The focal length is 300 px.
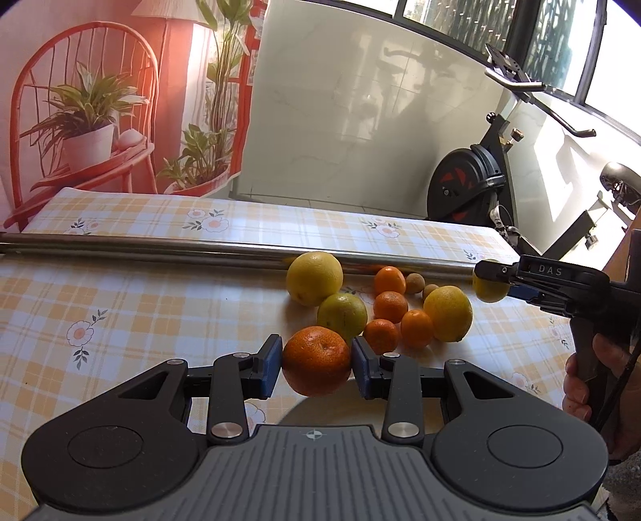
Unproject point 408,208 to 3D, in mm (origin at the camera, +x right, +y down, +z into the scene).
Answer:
(532, -359, 1629)

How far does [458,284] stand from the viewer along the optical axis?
399 mm

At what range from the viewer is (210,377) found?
0.298 ft

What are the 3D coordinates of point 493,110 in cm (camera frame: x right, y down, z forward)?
(96.8, -87.4, 123.9)

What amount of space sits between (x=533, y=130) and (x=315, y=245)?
1335mm

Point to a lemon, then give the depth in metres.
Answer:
(448, 314), 0.291 metres

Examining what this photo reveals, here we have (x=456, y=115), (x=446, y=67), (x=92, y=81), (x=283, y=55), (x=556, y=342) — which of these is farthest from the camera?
(x=456, y=115)

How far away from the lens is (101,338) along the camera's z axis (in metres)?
0.22

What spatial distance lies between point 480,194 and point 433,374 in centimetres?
120.5

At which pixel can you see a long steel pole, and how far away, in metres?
(160, 251), 0.302 metres

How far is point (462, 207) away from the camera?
3.844ft

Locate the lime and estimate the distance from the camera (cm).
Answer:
(487, 291), 29.0 cm

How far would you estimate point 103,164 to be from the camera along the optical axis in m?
0.54

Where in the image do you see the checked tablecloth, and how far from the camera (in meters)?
(160, 313), 0.264 meters

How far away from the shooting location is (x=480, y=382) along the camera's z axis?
80 millimetres

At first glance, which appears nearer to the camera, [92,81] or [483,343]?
[483,343]

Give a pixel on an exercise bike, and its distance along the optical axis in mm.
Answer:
(473, 188), 1075 mm

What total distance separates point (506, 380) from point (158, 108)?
913 mm

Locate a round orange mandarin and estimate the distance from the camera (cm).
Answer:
(317, 355), 12.7 cm

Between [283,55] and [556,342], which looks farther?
[283,55]

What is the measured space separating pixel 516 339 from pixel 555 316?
0.513 feet

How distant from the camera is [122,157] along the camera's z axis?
584 millimetres

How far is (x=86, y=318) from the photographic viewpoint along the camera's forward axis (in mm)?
232
